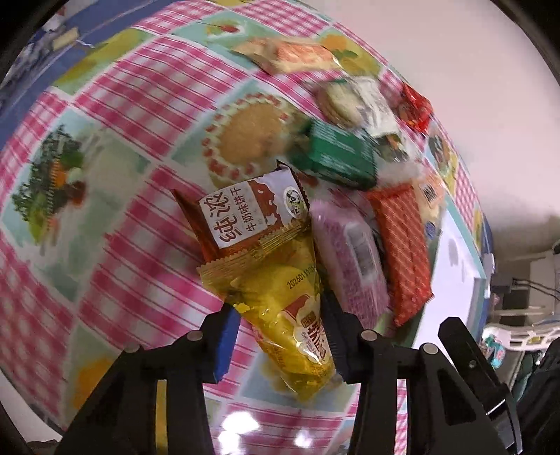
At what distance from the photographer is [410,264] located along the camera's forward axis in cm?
16.5

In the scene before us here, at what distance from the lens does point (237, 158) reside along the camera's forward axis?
0.149 m

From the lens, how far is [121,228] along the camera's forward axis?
11.2 centimetres

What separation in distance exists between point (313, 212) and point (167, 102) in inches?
5.62

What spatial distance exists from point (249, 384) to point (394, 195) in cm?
19.1

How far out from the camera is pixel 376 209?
0.157 meters

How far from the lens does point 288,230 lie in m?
0.121

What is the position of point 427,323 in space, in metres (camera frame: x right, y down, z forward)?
(0.210, 0.119, 0.234)

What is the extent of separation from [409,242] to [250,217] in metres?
0.140

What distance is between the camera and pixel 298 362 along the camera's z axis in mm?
95

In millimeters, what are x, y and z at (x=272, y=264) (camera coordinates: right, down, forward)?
(-3, 12, 103)

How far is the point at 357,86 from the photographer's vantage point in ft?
0.637

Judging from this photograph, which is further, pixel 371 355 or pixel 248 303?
pixel 248 303

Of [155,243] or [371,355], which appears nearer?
[371,355]

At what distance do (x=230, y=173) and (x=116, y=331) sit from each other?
138 mm

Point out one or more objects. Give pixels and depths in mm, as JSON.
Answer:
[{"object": "brown-and-white biscuit packet", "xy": [245, 217], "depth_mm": 114}, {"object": "checked tablecloth", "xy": [116, 196], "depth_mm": 111}, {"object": "pink packet", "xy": [350, 259], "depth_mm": 110}, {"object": "yellow snack packet", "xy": [284, 305], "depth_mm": 93}]

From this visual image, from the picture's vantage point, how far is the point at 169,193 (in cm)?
12.8

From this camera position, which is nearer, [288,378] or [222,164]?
[288,378]
